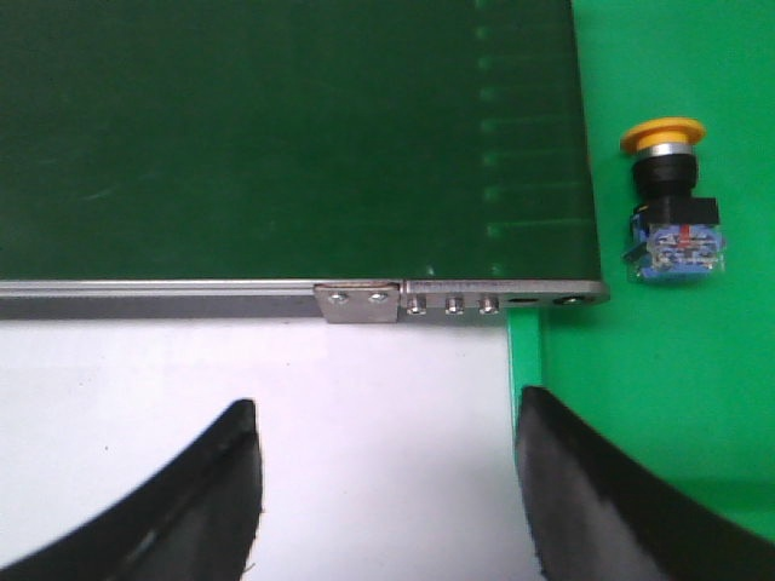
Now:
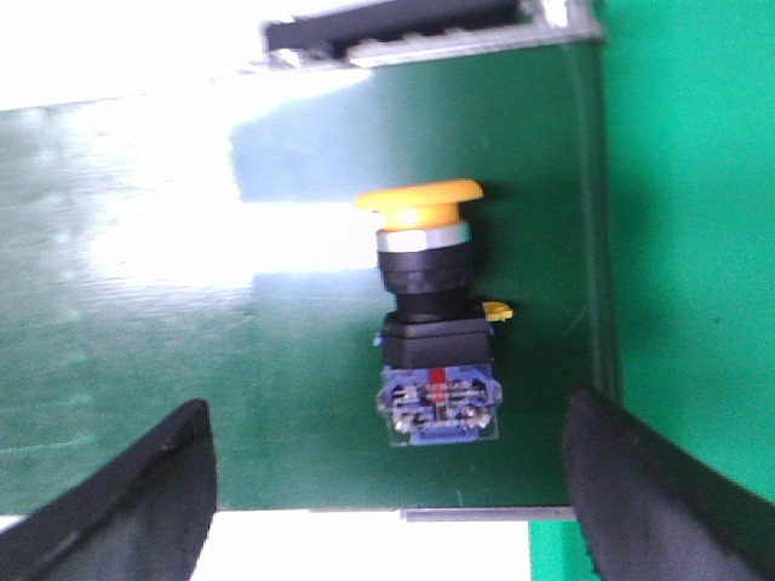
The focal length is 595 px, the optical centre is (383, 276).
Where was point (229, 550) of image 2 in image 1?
[205, 403]
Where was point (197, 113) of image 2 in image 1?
out of view
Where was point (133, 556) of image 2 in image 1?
on the gripper
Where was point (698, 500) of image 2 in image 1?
on the gripper
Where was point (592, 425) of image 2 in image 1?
on the gripper
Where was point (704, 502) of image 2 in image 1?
on the gripper
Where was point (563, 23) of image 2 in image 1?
out of view
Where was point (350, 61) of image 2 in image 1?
out of view
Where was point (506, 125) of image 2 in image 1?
out of view
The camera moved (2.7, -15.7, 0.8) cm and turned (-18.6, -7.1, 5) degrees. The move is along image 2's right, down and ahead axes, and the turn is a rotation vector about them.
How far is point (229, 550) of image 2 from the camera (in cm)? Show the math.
Same point in image 1: (205, 403)
Lens distortion: small
Corrected for the turn = (205, 403) rotated by (18.6, 7.1, -5) degrees = (289, 218)
Parallax in y = 218 - 550 = -332 px
Pixels from centre = 218 - 276 = -58 px
Depth = (focal length × move down - pixels from centre × move ahead) / parallax = (595 × (-15.7) - (-58) × 0.8) / (-332) = (-9341.5 - (-46.4)) / (-332) = -9295.1 / (-332) = 28.0 cm
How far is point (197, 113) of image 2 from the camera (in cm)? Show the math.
Same point in image 1: out of view, so can't triangulate
Estimated depth ≈ 19.9 cm
